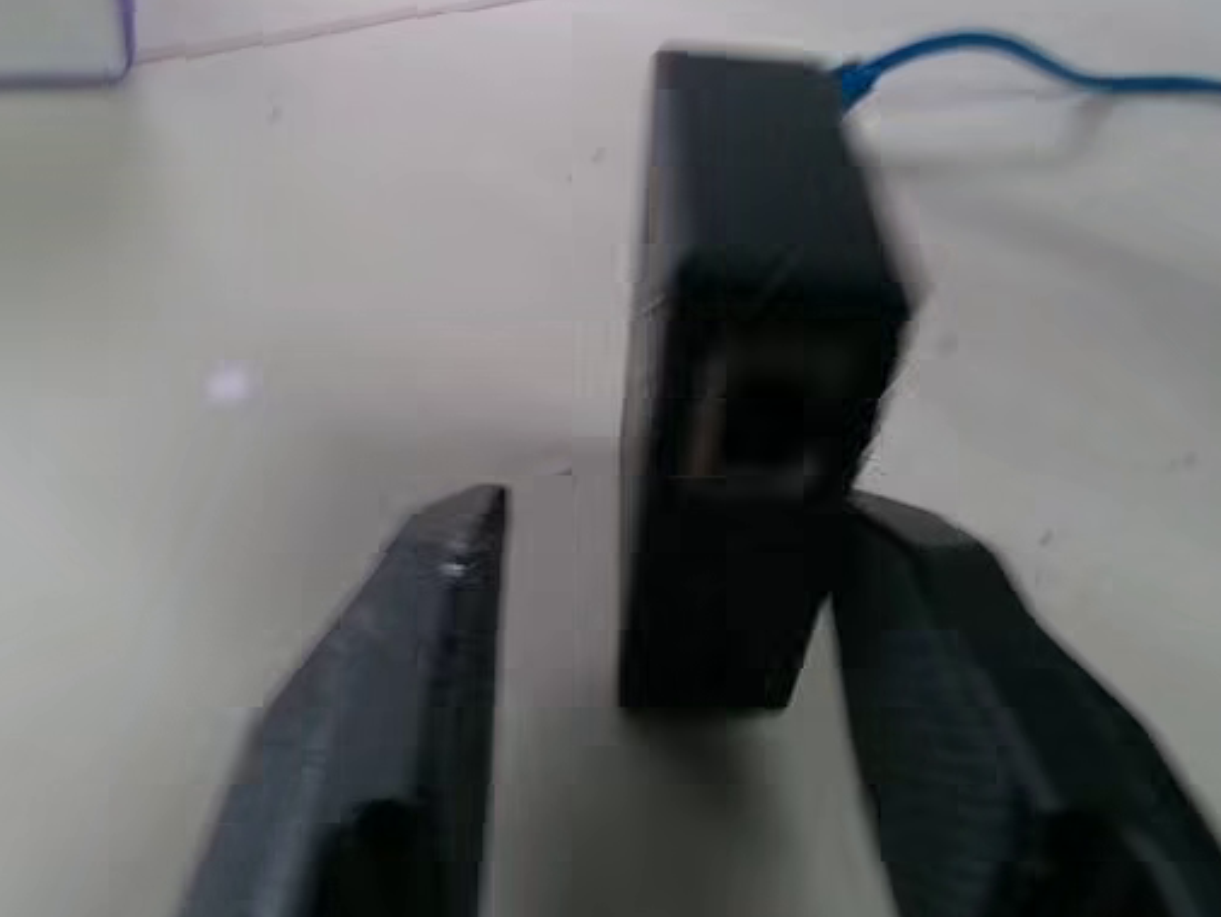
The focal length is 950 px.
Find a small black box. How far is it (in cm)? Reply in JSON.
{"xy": [773, 305], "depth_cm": 7.2}
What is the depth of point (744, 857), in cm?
9.0
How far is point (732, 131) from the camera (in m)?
0.087
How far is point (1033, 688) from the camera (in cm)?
6.6
